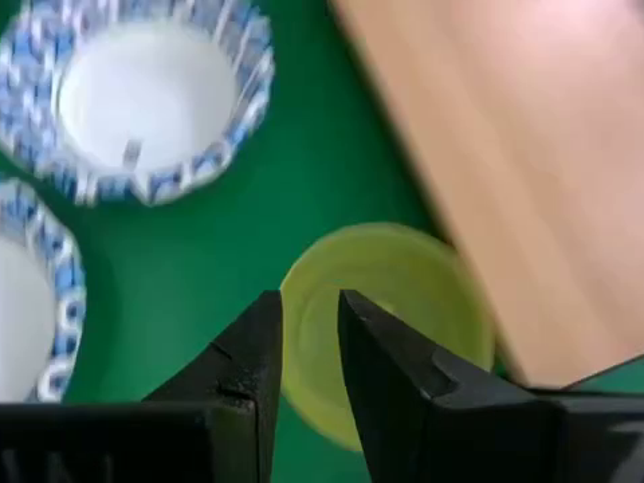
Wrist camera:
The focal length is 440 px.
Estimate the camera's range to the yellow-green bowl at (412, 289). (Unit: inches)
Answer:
10.9 in
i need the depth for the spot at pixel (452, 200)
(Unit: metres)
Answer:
0.269 m
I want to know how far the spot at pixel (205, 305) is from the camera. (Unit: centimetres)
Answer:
27.7 cm
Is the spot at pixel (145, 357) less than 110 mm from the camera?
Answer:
no
